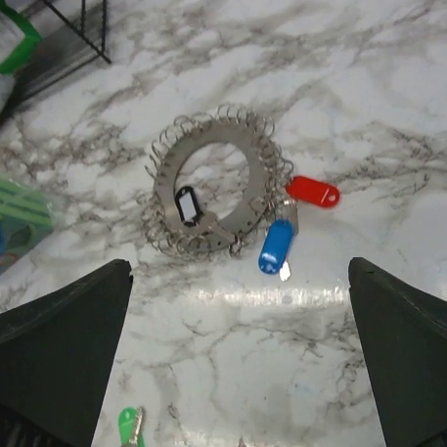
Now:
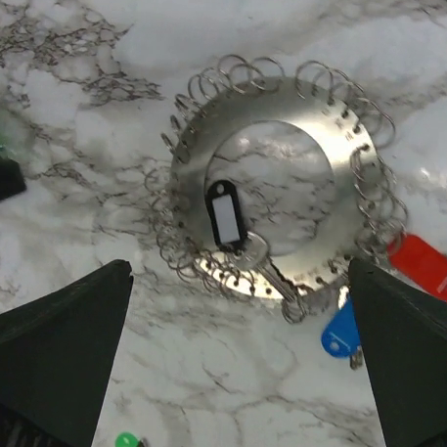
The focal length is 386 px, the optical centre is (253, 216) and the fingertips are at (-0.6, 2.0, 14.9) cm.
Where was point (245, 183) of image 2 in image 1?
[198, 183]
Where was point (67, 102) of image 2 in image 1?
[90, 175]
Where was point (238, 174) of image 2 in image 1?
[193, 180]
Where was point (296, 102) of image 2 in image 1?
[221, 129]
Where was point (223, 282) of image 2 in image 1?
[190, 248]
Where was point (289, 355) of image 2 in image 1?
[240, 287]
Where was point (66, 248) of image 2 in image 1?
[86, 268]
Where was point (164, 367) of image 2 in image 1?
[155, 334]
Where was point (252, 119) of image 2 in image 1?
[198, 146]
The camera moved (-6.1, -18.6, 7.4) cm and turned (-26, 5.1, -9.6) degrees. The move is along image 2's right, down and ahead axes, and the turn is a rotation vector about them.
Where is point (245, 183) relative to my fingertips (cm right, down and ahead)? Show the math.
Same point in image 1: (198, 183)
Lens distortion: small
Corrected for the turn = (198, 183) rotated by (26, -5.1, 9.6) degrees = (174, -31)
Parallax in y = -31 - 183 = -214 px
Pixels from centre = -31 - 216 = -247 px
Depth = (focal length * move down - pixels from centre * move ahead) / parallax = (386 * (-18.6) - (-247) * 7.4) / (-214) = (-7179.6 - (-1827.8)) / (-214) = -5351.8 / (-214) = 25.0 cm
Right of the camera = (x - centre x) * depth / focal length = (245 - 253) * 25.0 / 386 = -0.5 cm
Down from the camera = (y - centre y) * depth / focal length = (183 - 216) * 25.0 / 386 = -2.1 cm
Offset = (right, down, depth) - fingertips = (-0.5, -2.1, 25.0) - (-0.6, 2.0, 14.9) = (0.1, -4.1, 10.1) cm
Between the fingers? no
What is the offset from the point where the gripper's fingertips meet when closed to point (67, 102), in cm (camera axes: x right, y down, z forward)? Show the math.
Same point in image 1: (90, 175)
Lens distortion: small
Corrected for the turn = (90, 175) rotated by (26, -5.1, 9.6) degrees = (38, -73)
Parallax in y = -73 - 102 = -175 px
Pixels from centre = -73 - 216 = -289 px
Depth = (focal length * move down - pixels from centre * move ahead) / parallax = (386 * (-18.6) - (-289) * 7.4) / (-175) = (-7179.6 - (-2138.6)) / (-175) = -5041 / (-175) = 28.8 cm
Right of the camera: about -14.1 cm
Down from the camera: about -8.6 cm
Offset = (right, down, depth) - fingertips = (-14.1, -8.6, 28.8) - (-0.6, 2.0, 14.9) = (-13.5, -10.6, 13.9) cm
Between the fingers? no
